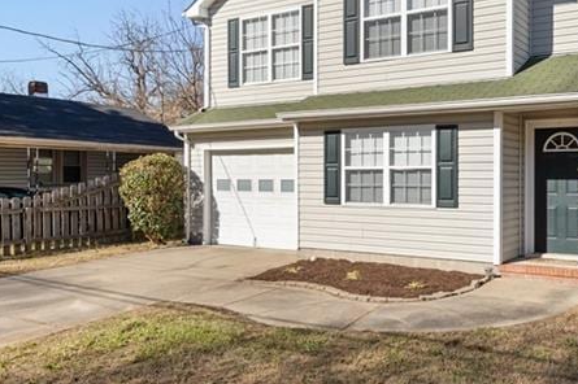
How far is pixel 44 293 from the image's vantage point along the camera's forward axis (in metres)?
9.57

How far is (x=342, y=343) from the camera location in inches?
238

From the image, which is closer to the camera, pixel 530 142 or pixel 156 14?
pixel 530 142

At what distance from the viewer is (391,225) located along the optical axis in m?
10.6

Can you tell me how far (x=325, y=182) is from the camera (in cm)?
1156

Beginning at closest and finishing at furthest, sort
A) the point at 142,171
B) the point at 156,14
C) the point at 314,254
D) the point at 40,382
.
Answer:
the point at 40,382 < the point at 314,254 < the point at 142,171 < the point at 156,14

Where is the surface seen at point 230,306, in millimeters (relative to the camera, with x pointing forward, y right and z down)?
(8054, -689, 1506)

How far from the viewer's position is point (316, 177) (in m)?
11.8

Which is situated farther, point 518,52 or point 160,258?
point 160,258

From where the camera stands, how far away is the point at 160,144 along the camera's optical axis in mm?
22595

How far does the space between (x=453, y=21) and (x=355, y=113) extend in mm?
2413

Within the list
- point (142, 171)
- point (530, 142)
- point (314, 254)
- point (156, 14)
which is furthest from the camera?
point (156, 14)

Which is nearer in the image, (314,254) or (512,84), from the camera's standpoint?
(512,84)

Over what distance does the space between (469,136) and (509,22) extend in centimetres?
210

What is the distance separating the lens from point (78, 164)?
902 inches

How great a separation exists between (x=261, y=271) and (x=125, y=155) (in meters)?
14.0

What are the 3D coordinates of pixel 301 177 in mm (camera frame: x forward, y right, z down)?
(12021, 350, -310)

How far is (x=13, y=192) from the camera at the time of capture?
67.5 feet

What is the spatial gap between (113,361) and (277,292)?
10.9 ft

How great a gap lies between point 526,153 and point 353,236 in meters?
3.58

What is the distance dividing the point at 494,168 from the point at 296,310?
4.14m

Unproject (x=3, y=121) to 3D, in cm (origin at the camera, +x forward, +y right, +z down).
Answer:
(2008, -840, -219)

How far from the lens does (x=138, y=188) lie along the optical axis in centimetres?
1465
